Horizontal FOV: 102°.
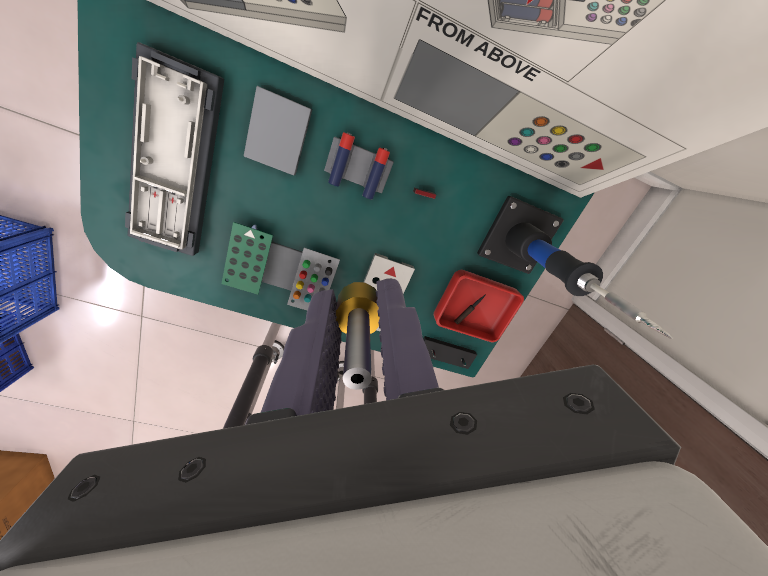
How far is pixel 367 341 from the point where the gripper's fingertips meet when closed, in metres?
0.036

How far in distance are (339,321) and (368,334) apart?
2.2 centimetres

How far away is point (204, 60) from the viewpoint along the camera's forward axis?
0.804ft

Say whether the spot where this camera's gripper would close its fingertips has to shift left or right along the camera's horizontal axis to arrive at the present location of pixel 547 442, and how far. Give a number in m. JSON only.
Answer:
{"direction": "right", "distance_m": 0.038}

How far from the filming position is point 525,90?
0.673 feet

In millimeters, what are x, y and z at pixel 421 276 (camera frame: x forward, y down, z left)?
(339, -12, -40)

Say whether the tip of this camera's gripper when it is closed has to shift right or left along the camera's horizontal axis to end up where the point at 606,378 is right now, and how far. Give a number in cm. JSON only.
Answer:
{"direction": "right", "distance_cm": 5.4}

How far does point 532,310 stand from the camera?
52.23 inches

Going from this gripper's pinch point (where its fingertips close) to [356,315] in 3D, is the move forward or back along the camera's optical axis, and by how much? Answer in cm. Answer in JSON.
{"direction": "back", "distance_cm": 2.0}

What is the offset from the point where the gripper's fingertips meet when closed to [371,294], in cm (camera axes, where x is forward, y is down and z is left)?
(-1.0, -0.4, -0.6)

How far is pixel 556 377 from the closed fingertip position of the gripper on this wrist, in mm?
102

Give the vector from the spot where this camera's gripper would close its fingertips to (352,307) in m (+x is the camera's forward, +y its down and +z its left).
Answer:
(-0.015, 0.001, 0.002)

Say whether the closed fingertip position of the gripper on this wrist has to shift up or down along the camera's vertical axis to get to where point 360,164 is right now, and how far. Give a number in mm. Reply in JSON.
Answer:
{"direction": "up", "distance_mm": 118}

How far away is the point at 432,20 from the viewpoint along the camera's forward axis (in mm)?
178

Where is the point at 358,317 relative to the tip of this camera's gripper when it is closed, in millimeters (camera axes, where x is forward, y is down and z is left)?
(-21, 5, -1)

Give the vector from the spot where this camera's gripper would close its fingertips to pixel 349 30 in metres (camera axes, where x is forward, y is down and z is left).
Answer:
(0.048, -0.171, 0.010)

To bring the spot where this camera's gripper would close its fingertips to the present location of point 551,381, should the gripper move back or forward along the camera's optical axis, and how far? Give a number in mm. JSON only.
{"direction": "back", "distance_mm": 91}

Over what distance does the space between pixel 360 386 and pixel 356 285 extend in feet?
0.172

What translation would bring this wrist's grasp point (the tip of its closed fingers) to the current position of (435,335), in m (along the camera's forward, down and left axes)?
(0.222, 0.050, -0.073)
